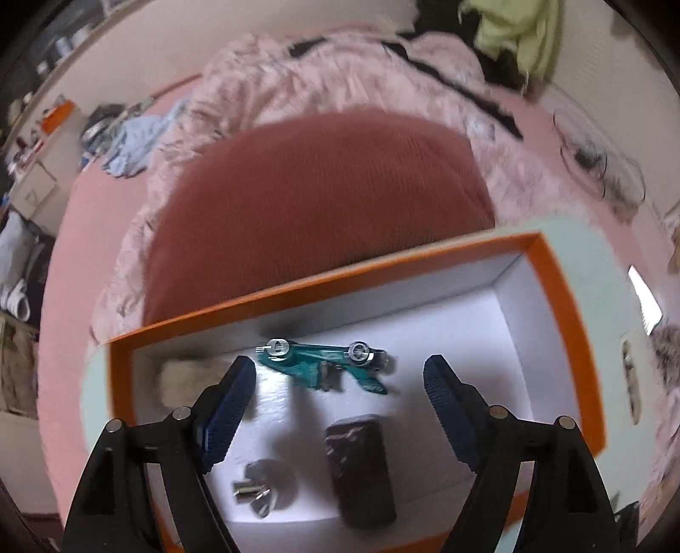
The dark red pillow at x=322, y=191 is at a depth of 0.169 metres.
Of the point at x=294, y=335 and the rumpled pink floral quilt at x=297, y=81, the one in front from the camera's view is the point at x=294, y=335.
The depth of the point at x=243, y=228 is 0.170 metres.
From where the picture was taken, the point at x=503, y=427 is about 0.061 metres away.
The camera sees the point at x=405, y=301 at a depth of 0.145 metres.
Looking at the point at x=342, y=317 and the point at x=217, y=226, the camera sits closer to the point at x=342, y=317.
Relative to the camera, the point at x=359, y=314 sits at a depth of 0.147 metres.
